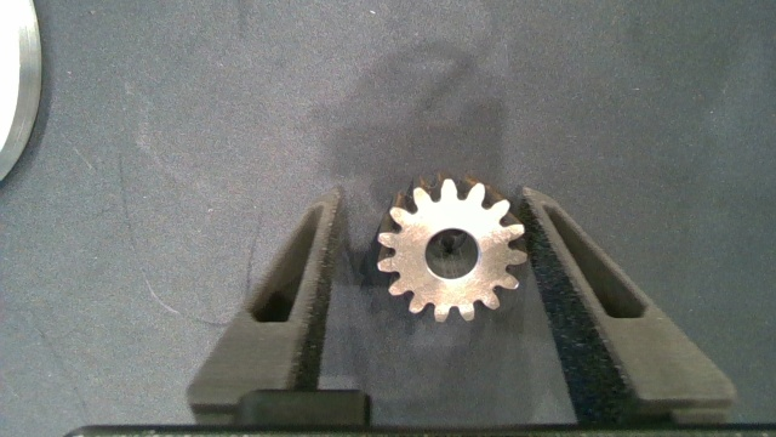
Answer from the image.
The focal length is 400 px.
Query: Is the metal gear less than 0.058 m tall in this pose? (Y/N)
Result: Y
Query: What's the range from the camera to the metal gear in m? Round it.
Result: 0.11 m
